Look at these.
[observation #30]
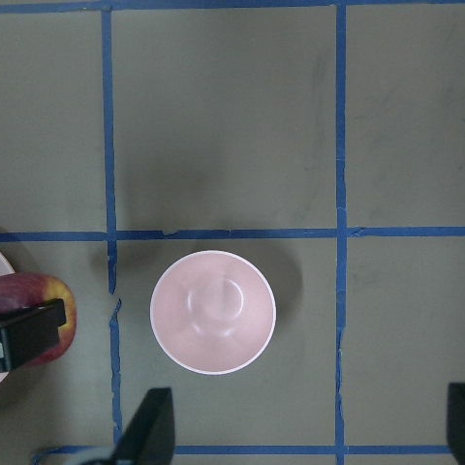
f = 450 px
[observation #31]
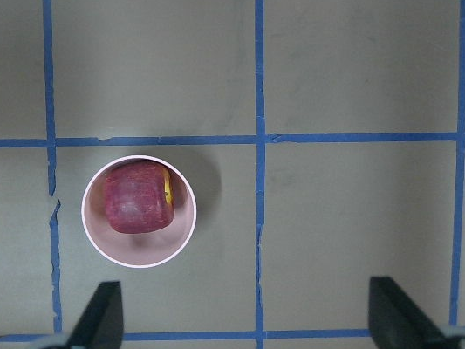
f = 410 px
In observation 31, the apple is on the left.
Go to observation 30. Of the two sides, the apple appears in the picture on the left.
